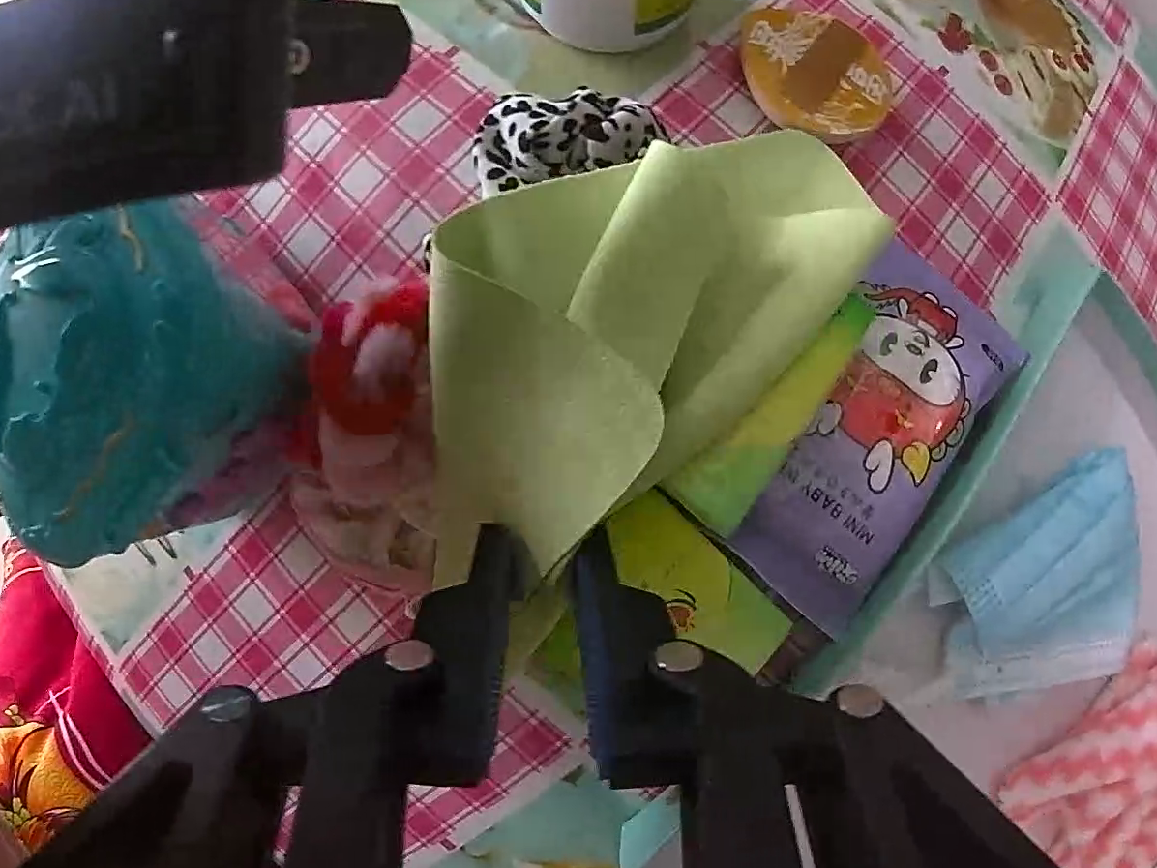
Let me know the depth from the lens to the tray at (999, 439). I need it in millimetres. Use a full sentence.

The tray at (999, 439) has a depth from the camera of 119 mm.

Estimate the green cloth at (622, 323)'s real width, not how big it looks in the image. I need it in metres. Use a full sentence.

The breadth of the green cloth at (622, 323) is about 0.067 m.

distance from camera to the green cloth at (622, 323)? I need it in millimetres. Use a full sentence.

Looking through the camera, the green cloth at (622, 323) is about 111 mm away.

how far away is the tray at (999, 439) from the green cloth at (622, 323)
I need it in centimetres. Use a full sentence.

The direct distance between the green cloth at (622, 323) and the tray at (999, 439) works out to 10.7 cm.

